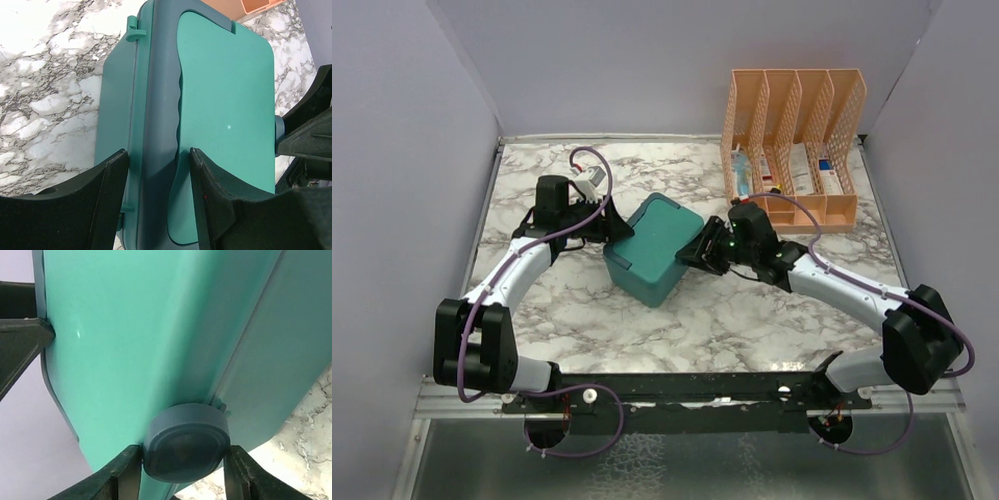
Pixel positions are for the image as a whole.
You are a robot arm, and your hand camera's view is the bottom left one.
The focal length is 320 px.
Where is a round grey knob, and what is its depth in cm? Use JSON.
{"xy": [185, 434], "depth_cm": 13.2}
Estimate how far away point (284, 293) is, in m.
0.121
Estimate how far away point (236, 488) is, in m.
0.114
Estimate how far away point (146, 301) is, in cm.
11.0
